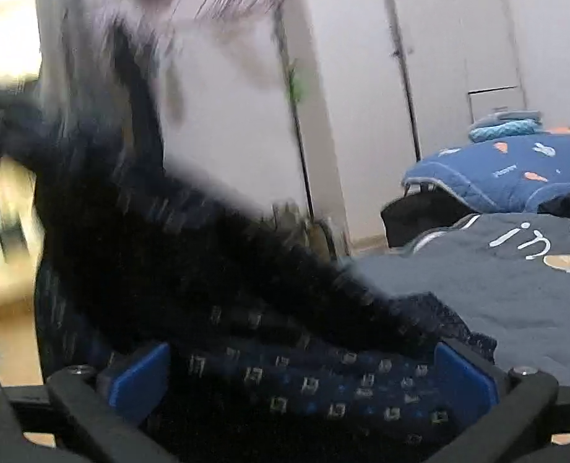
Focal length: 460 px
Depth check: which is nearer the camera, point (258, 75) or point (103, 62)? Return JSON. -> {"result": "point (103, 62)"}
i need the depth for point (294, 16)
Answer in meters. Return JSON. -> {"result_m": 1.99}
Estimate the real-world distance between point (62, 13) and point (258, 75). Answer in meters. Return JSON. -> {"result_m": 1.07}
